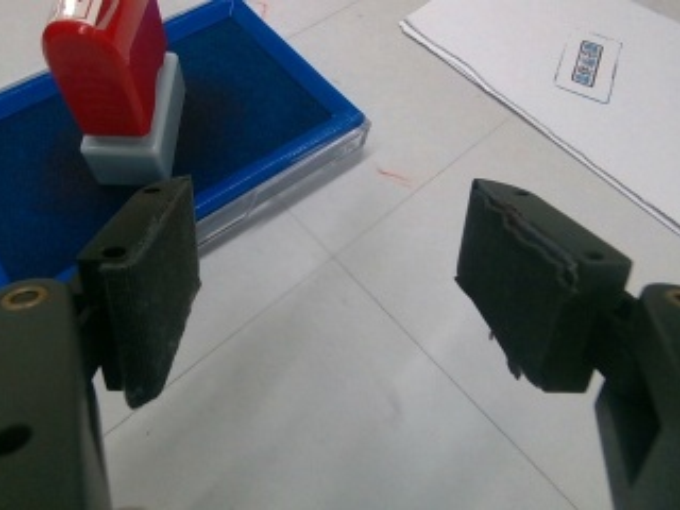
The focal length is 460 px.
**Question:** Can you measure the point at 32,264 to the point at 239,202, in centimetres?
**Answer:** The actual distance between the point at 32,264 and the point at 239,202 is close to 6.4 centimeters.

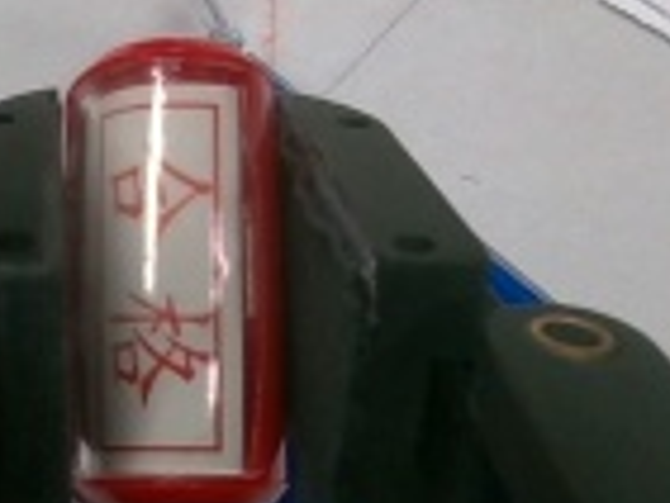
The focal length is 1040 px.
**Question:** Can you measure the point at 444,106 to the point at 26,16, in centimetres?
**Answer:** The actual distance between the point at 444,106 and the point at 26,16 is close to 9.0 centimeters.

